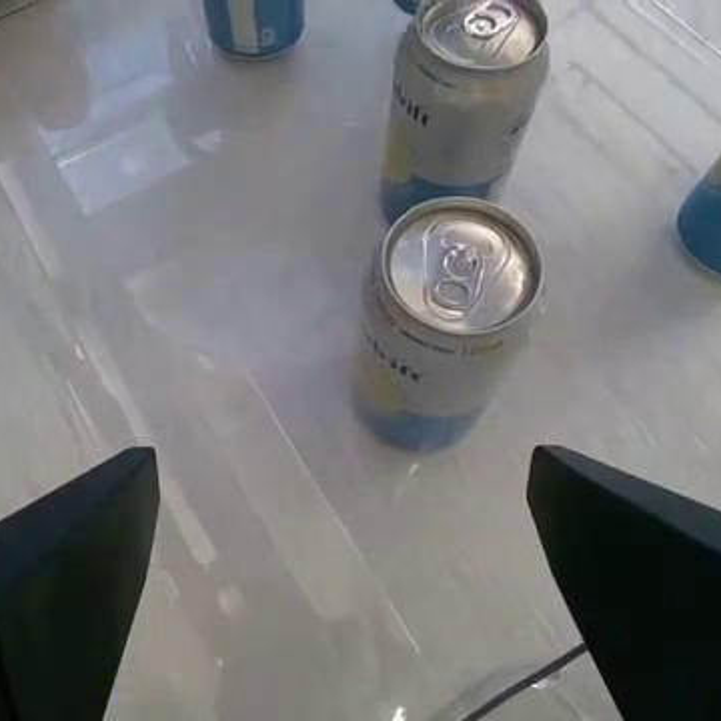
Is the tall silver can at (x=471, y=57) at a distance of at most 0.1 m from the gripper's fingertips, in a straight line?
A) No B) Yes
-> A)
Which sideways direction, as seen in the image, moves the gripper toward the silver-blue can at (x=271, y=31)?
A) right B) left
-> B)
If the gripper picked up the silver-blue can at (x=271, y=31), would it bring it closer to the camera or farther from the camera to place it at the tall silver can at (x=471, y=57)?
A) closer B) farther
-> A)
